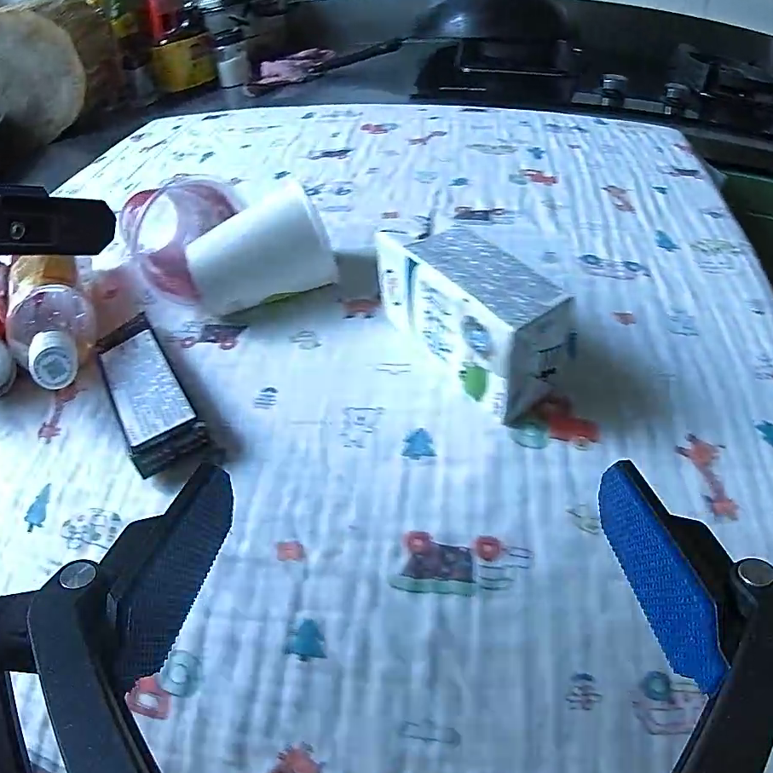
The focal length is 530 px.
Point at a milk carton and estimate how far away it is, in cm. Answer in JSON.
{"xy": [482, 311], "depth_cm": 23.2}
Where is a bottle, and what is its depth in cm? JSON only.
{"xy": [48, 315], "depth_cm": 26.4}
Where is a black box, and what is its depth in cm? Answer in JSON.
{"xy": [150, 392], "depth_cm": 26.3}
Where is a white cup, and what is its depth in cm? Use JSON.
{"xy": [265, 251], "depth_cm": 31.0}
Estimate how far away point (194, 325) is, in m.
0.336
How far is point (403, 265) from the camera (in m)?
0.278
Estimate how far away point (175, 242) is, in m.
0.326
